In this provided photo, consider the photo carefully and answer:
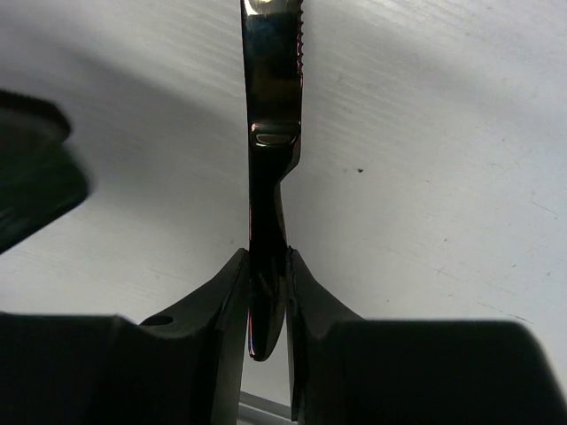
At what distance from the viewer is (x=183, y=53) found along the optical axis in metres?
0.143

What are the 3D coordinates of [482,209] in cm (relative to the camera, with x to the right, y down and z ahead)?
(9.6, -0.4, 16.6)

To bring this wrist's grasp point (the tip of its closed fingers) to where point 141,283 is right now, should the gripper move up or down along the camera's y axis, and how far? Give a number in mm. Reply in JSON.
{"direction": "down", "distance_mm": 25}

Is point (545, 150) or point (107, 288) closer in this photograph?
point (545, 150)

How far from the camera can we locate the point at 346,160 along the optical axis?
16.1 cm

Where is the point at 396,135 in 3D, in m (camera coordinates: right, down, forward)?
(0.050, -0.036, 0.152)

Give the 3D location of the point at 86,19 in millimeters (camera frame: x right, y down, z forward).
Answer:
(-80, -81, 140)

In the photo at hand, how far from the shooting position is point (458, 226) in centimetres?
17.3

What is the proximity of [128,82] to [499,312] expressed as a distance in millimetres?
230

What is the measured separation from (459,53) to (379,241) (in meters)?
0.092

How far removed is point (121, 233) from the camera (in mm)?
196

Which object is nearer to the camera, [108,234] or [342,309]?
[342,309]

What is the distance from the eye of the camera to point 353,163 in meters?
0.161

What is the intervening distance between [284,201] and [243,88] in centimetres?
5.7

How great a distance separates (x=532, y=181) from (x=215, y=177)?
14.8 centimetres

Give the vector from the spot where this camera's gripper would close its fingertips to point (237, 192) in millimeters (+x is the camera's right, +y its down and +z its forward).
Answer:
(-17, -29, 25)

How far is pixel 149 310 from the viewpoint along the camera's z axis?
0.747ft

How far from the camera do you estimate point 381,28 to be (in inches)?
5.19

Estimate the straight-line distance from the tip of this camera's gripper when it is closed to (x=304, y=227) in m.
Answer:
0.038

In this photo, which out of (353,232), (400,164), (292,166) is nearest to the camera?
(292,166)

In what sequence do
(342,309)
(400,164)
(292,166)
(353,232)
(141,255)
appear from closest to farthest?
1. (342,309)
2. (292,166)
3. (400,164)
4. (353,232)
5. (141,255)

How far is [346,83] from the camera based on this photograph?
0.143 meters

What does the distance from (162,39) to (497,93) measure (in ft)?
0.454

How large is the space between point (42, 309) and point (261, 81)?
232 millimetres

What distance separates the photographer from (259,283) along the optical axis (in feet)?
0.490

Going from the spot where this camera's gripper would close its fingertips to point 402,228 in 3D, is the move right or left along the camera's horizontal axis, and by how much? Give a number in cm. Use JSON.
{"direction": "right", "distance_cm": 6.7}

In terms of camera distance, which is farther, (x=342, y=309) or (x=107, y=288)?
(x=107, y=288)
